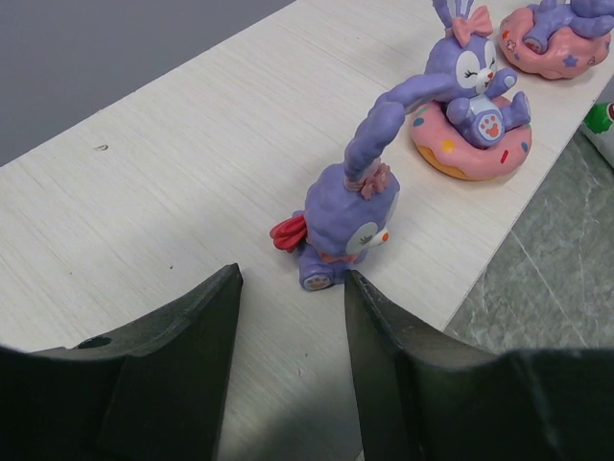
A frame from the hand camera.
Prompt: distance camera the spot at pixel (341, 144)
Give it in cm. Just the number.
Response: 19.7

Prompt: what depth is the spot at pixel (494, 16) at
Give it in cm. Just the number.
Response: 27.1

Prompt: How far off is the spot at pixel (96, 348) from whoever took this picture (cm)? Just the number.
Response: 7.1

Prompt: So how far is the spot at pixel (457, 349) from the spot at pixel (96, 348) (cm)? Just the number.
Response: 7.0

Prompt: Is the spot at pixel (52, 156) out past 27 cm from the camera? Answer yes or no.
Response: no

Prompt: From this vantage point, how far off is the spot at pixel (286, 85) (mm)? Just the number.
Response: 217

